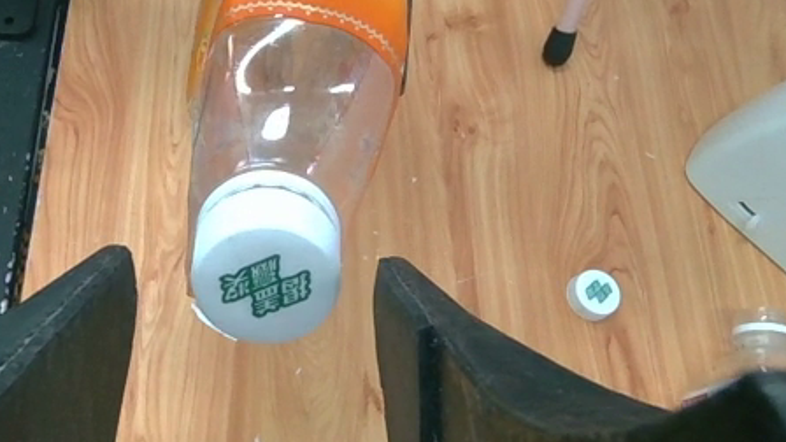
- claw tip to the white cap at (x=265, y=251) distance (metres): 0.010
